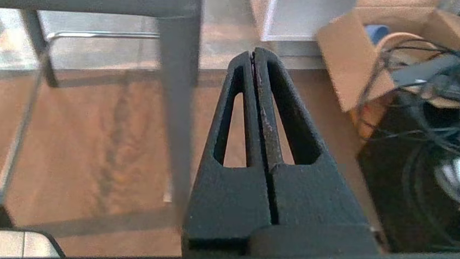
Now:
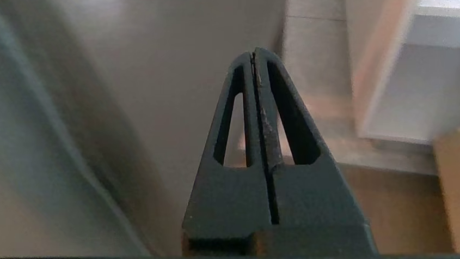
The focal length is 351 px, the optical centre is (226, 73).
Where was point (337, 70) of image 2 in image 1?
[238, 7]
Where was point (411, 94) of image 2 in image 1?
[297, 8]
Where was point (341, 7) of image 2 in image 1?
out of view
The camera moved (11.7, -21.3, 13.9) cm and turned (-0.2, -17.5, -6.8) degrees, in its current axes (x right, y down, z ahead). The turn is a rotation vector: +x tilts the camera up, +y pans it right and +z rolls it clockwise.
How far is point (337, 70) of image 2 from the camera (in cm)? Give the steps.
Match in image 1: (238, 7)
Lens distortion: small
Corrected for the turn = (238, 7) rotated by (0.2, 17.5, 6.8) degrees = (358, 10)
Shift in y = 10 - 70 = -60 px
Pixels from centre = 10 - 73 = -63 px
Depth = (focal length · move down - pixels from centre · move ahead) / shift = (351 · (-21.3) - (-63) · 13.9) / (-60) = (-7476.3 - (-875.7)) / (-60) = -6600.6 / (-60) = 110.0 cm
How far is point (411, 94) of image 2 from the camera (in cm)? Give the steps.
Match in image 1: (297, 8)
Lens distortion: small
Corrected for the turn = (297, 8) rotated by (0.2, 17.5, 6.8) degrees = (429, 15)
Shift in y = 15 - 94 = -79 px
Pixels from centre = 15 - 73 = -58 px
Depth = (focal length · move down - pixels from centre · move ahead) / shift = (351 · (-21.3) - (-58) · 13.9) / (-79) = (-7476.3 - (-806.2)) / (-79) = -6670.1 / (-79) = 84.4 cm
